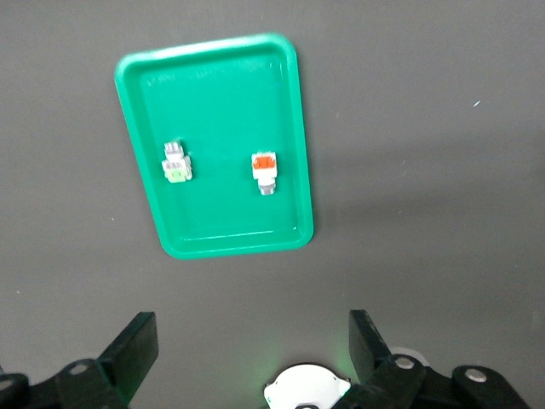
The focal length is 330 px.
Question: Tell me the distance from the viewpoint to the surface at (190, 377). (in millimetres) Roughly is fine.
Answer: Roughly 719mm.

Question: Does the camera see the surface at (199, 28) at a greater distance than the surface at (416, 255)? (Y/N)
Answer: N.

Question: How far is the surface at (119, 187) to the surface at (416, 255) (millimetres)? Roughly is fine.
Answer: Roughly 534mm.

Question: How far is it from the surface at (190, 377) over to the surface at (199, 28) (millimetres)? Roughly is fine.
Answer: Roughly 679mm.

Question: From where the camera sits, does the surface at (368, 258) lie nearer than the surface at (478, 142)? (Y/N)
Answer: N.

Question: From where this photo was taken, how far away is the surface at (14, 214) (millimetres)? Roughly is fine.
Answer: Roughly 589mm.

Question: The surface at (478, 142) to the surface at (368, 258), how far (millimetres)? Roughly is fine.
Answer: Roughly 258mm.

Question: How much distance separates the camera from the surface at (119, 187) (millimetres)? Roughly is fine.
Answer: Roughly 563mm.

